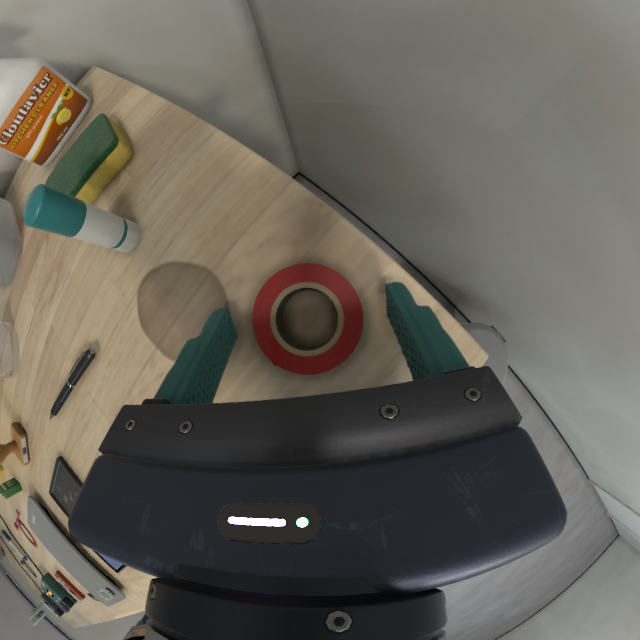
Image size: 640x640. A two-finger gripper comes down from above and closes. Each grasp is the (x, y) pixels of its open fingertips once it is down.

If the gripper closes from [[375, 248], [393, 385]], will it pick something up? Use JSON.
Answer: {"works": false, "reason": "misses"}

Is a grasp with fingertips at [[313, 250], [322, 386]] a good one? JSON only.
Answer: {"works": true}

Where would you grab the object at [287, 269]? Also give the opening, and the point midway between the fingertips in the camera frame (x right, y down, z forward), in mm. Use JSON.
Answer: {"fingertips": [[296, 250], [322, 387]], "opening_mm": 85, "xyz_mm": [-6, 0, 165]}

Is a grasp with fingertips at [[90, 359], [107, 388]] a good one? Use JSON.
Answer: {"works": false, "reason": "finger_hits_object"}

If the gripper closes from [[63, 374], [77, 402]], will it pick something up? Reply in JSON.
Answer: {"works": true}

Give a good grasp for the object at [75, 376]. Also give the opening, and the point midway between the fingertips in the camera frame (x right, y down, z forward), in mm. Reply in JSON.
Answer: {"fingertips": [[65, 373], [78, 400]], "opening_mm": 31, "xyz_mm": [-238, 64, 183]}

